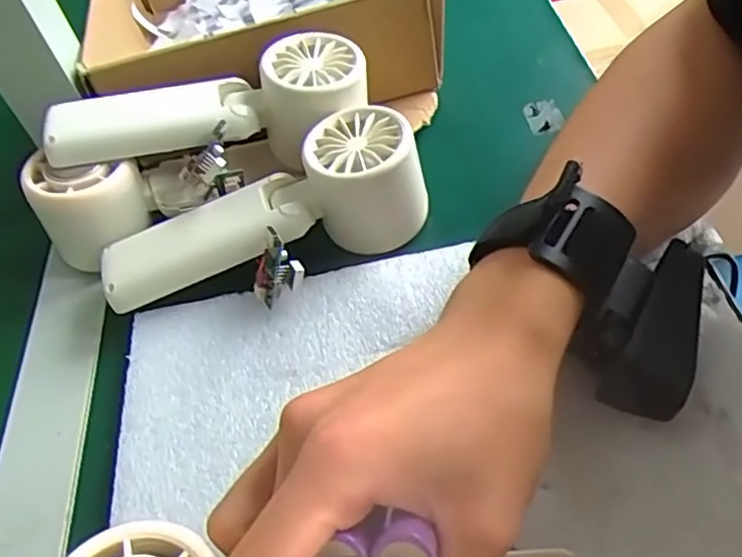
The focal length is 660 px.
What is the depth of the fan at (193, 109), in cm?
35.3
